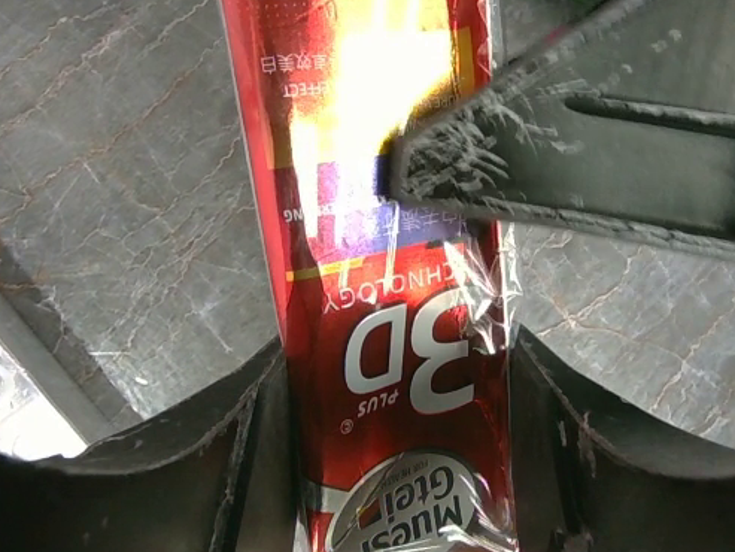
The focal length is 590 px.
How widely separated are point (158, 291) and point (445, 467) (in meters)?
0.17

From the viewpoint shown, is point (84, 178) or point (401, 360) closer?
point (401, 360)

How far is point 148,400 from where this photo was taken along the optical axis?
10.17 inches

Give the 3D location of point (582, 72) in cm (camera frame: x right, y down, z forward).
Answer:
(4.0, -3.8, 10.4)

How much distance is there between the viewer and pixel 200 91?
0.858ft

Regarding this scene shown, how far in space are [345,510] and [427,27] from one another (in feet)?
0.33

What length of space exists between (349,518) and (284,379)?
40 mm

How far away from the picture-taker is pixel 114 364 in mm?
255

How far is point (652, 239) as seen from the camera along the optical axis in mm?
105

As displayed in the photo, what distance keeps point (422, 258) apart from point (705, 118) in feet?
0.20

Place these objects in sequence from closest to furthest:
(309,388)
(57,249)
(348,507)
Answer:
(309,388) → (348,507) → (57,249)

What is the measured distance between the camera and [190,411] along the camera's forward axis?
0.09m

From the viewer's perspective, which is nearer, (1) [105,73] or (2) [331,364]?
(2) [331,364]

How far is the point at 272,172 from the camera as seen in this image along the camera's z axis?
0.365 feet

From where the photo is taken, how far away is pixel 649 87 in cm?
10.3

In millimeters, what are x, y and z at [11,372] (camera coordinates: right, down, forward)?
(-124, 33, 213)

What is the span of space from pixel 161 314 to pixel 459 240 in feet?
0.58

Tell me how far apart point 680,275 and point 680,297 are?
13 mm

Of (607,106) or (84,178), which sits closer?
(607,106)

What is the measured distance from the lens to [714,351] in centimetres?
32.9

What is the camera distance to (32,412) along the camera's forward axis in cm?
21.4

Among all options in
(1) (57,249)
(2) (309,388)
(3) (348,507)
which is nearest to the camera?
(2) (309,388)

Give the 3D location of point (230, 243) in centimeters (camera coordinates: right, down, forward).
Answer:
(-6.1, -1.4, 26.5)
